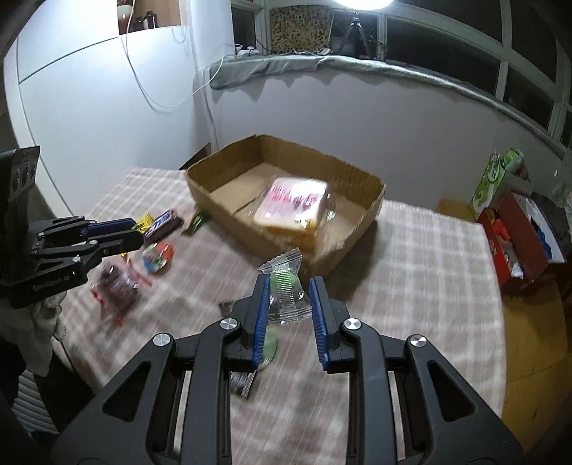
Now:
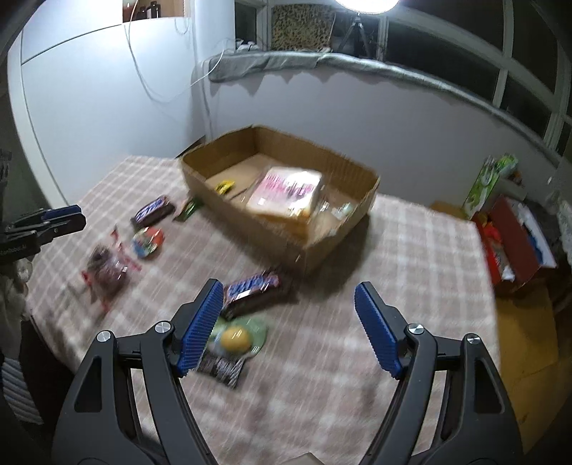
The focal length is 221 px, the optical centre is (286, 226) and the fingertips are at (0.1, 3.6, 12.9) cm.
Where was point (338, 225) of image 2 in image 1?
[346, 236]
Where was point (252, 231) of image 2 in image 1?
[260, 245]
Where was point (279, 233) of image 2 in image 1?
[286, 246]
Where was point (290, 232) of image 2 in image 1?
[298, 244]
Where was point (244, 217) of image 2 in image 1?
[252, 231]
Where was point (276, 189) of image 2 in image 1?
[282, 201]
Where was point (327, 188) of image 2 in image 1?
[333, 196]
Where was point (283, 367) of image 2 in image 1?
[294, 377]
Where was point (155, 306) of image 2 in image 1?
[168, 320]
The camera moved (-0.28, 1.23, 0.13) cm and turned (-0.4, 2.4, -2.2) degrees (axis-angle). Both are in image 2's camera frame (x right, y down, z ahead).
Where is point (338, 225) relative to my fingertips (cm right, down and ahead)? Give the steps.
Same point in image 1: (346, 236)
Lens distortion: too large to triangulate
Depth ≈ 20.3 cm
Right of the camera = (x − centre x) × depth ÷ focal length = (338 − 286) × 20.3 ÷ 221 = 4.8 cm
Down from the camera = (y − centre y) × depth ÷ focal length = (225 − 226) × 20.3 ÷ 221 = -0.1 cm
Offset = (right, down, depth) − fingertips = (4.8, -0.1, 20.3) − (0.1, 3.6, 12.9) = (4.7, -3.7, 7.4) cm
Between the fingers? no
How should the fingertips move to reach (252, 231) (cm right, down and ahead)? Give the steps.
Same point in image 1: (260, 245)
Lens distortion: small
With the camera's turn undone = (260, 245) rotated by (0.4, -2.4, 2.2) degrees = (250, 242)
Parallax in y = 242 − 231 = 11 px
Pixels from centre = 242 − 226 = 16 px
Depth = (focal length × move down − pixels from centre × move ahead) ÷ parallax = (221 × 1.23 − 16 × 0.13) ÷ 11 = (271.83 − 2.08) ÷ 11 = 269.75 ÷ 11 = 24.5 cm
Right of the camera = (x − centre x) × depth ÷ focal length = (252 − 286) × 24.5 ÷ 221 = -3.8 cm
Down from the camera = (y − centre y) × depth ÷ focal length = (231 − 226) × 24.5 ÷ 221 = 0.6 cm
Offset = (right, down, depth) − fingertips = (-3.8, 0.6, 24.5) − (0.1, 3.6, 12.9) = (-3.9, -3.0, 11.6) cm
Between the fingers? no
